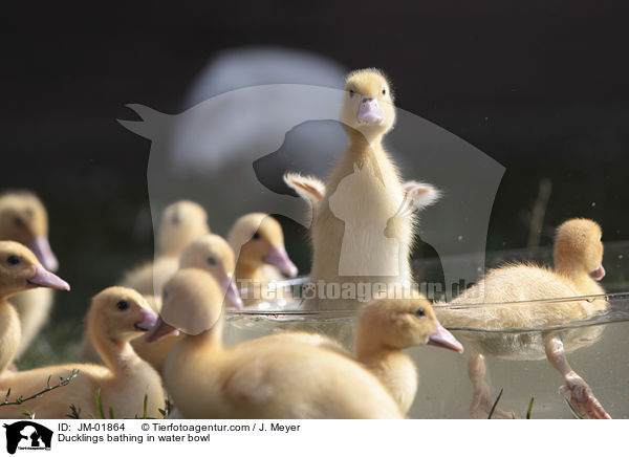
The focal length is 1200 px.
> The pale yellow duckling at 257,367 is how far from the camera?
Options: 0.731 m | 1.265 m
0.731 m
